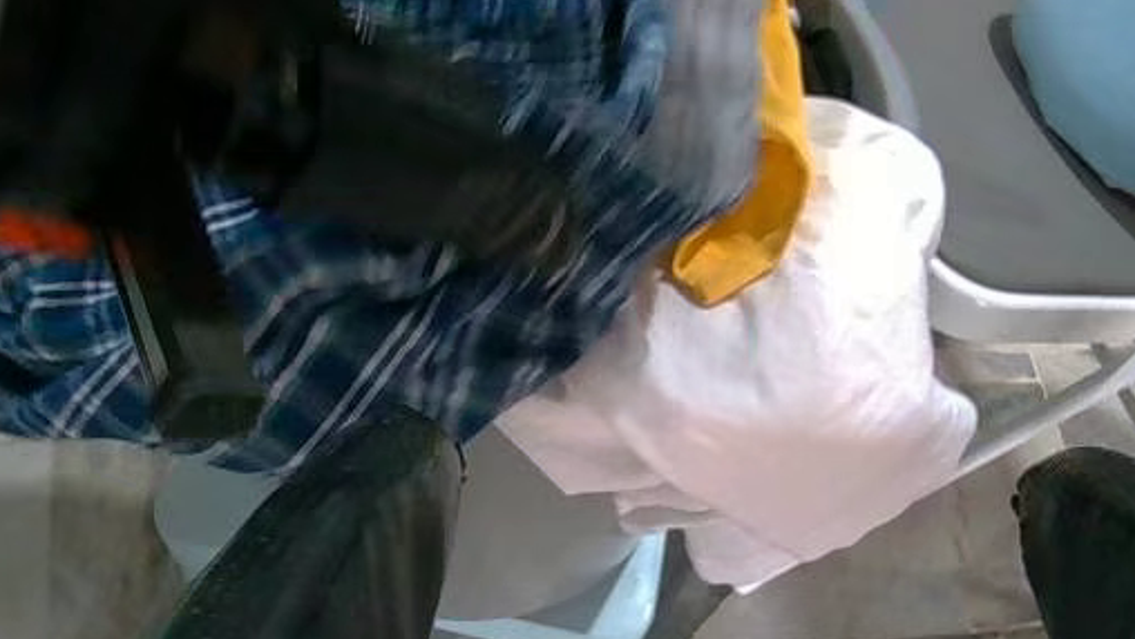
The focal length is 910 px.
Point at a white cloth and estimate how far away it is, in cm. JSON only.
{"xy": [778, 421], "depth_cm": 26.9}
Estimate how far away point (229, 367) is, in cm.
13.0
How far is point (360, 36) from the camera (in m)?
0.124
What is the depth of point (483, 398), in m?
0.248
